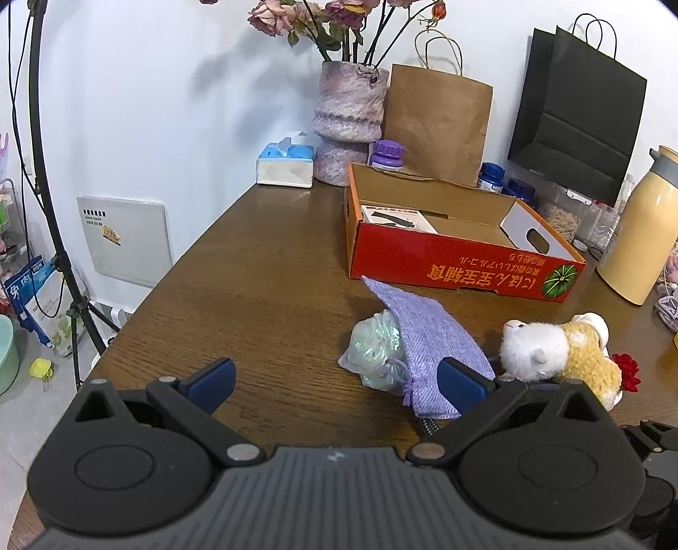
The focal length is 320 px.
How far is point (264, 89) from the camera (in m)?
0.586
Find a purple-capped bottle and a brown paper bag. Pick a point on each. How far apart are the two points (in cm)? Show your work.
Purple-capped bottle: pixel (387, 155), depth ≈ 52.4 cm
Brown paper bag: pixel (436, 113), depth ≈ 51.0 cm
Gap in the image plane ≈ 13.3 cm
Depth gap = 52.4 − 51.0 = 1.4 cm
Distance = √(gap in the image plane² + depth gap²) = √(13.3² + 1.4²) = 13.4 cm
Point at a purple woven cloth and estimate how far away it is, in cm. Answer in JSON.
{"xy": [432, 335], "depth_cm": 22.4}
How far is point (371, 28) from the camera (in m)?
0.479
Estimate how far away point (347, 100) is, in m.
0.474
